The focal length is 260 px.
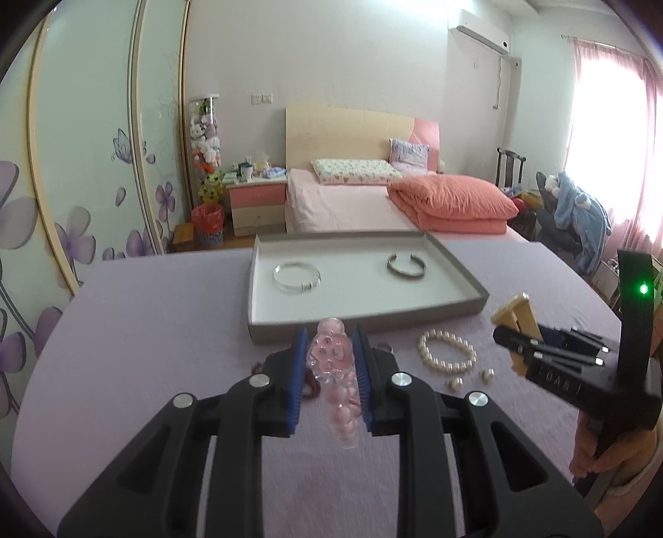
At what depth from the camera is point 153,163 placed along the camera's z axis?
3.955 ft

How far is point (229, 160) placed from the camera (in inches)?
75.39

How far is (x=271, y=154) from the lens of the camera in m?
1.985

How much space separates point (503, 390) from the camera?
0.223 meters

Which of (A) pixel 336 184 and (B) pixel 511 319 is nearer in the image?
(B) pixel 511 319

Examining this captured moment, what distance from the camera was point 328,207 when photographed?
1.424 m

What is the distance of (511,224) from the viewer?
198.2 cm

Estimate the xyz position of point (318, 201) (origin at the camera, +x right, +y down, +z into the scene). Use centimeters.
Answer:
(-7.6, -41.3, 149.2)

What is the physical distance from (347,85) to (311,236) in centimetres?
204.6

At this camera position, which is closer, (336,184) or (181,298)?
(181,298)

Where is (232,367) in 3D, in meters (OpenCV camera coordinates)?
(-0.107, 0.105, 0.246)

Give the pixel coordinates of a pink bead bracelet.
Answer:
[335, 364]

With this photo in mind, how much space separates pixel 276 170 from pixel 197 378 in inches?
76.62

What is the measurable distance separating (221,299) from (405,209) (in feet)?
4.316

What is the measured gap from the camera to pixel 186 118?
1.548 meters

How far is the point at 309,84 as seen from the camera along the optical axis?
1712 millimetres

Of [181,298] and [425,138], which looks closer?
[181,298]

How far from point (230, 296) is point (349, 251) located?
0.218 meters
